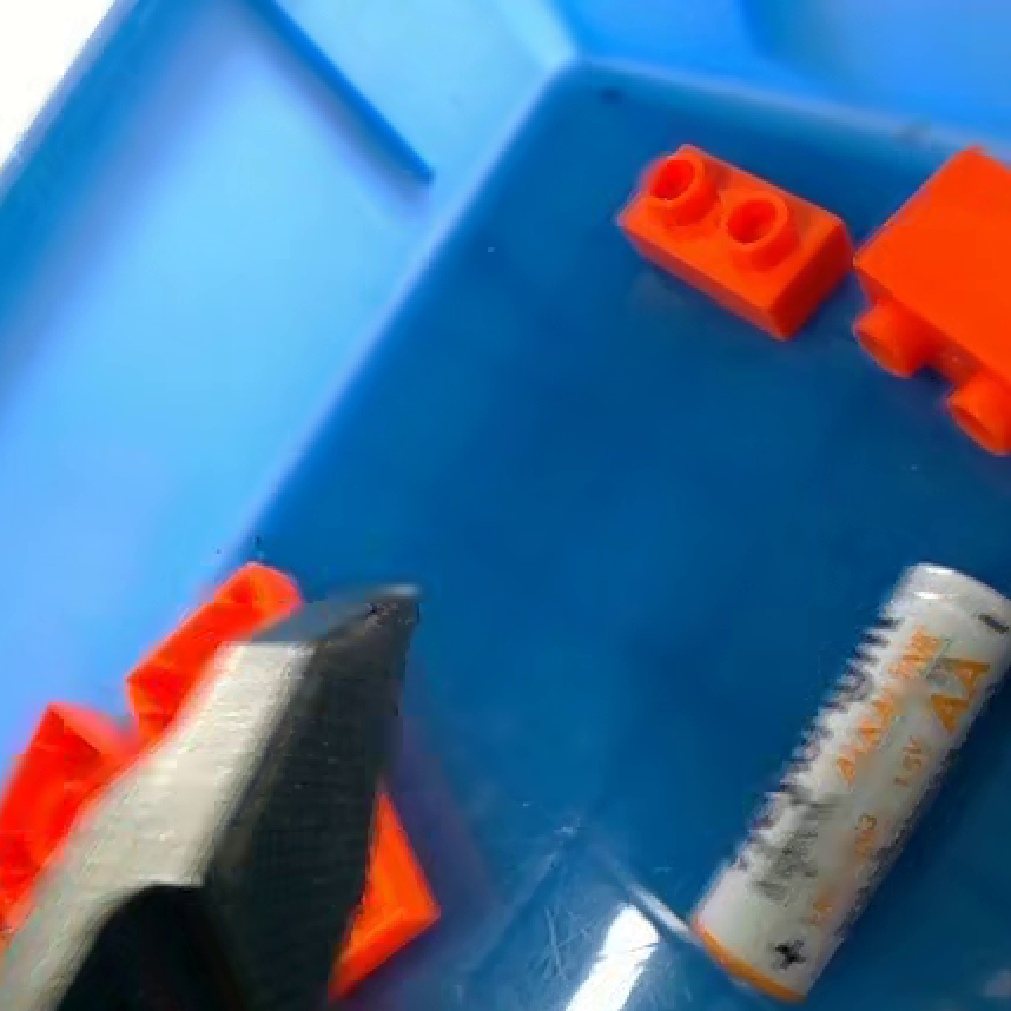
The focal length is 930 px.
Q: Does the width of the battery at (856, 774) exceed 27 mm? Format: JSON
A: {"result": false}
